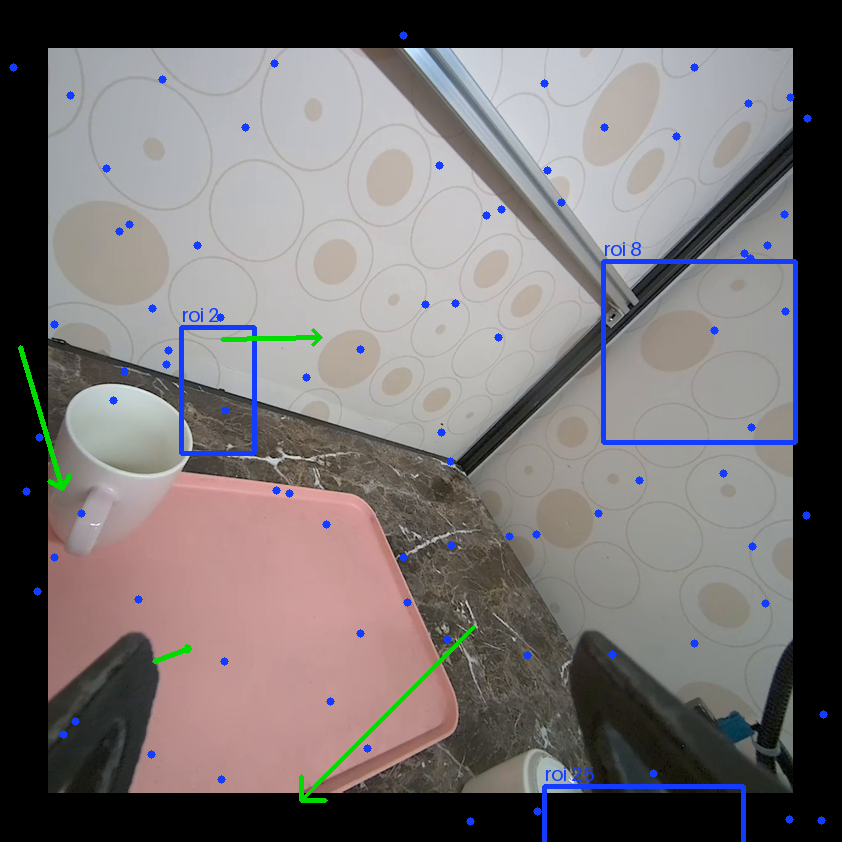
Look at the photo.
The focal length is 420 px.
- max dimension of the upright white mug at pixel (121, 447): 117 mm
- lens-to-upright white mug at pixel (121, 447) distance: 331 mm
